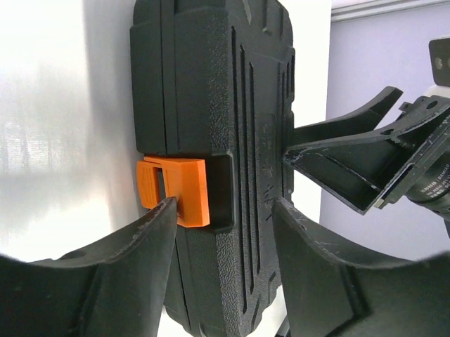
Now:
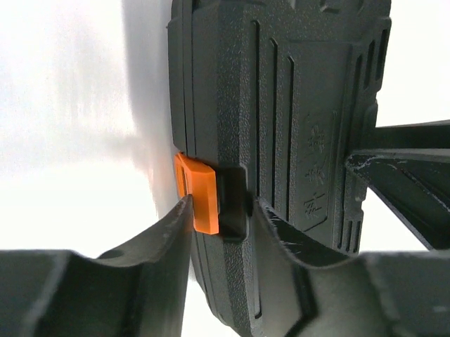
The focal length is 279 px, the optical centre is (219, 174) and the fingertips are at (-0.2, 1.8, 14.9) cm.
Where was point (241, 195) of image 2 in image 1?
[229, 183]
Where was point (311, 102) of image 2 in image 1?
[262, 103]
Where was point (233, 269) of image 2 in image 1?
[224, 261]
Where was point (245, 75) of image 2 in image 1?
[230, 70]
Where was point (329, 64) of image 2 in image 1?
[269, 74]
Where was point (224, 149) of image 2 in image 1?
[216, 136]
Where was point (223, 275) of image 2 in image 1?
[213, 271]
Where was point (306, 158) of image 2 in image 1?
[262, 152]
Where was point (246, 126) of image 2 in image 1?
[232, 115]
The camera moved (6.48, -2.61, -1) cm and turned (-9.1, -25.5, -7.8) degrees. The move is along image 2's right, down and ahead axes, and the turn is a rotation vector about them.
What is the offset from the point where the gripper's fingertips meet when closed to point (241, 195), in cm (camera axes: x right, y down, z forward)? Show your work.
In image 1: (229, 183)
Lens distortion: small
Corrected for the turn = (229, 183) rotated by (9.1, 25.5, 7.8) degrees = (367, 147)
Shift in x = 367 - 241 = 126 px
Pixels from centre = 367 - 219 = 148 px
Depth = (focal length × move right - pixels from centre × move ahead) / shift = (279 × 6.48 - 148 × (-1)) / 126 = (1807.92 - (-148)) / 126 = 1955.92 / 126 = 15.5 cm
Right of the camera = (x - centre x) × depth / focal length = (241 - 219) × 15.5 / 279 = 1.2 cm
Down from the camera = (y - centre y) × depth / focal length = (195 - 174) × 15.5 / 279 = 1.2 cm
From the fingertips = (right, down, depth) - fingertips = (1.2, 1.2, 15.5) - (-0.2, 1.8, 14.9) = (1.4, -0.6, 0.6) cm
Is that point where the fingertips would close? maybe
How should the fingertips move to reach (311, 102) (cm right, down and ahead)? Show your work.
In image 1: (262, 103)
Lens distortion: small
Corrected for the turn = (262, 103) rotated by (9.1, 25.5, 7.8) degrees = (434, 50)
Shift in x = 434 - 311 = 123 px
Pixels from centre = 434 - 219 = 215 px
Depth = (focal length × move right - pixels from centre × move ahead) / shift = (279 × 6.48 - 215 × (-1)) / 123 = (1807.92 - (-215)) / 123 = 2022.92 / 123 = 16.4 cm
Right of the camera ≈ 5.5 cm
Down from the camera ≈ -4.4 cm
From the fingertips = (right, down, depth) - fingertips = (5.5, -4.4, 16.4) - (-0.2, 1.8, 14.9) = (5.7, -6.2, 1.5) cm
Is that point where the fingertips would close? no
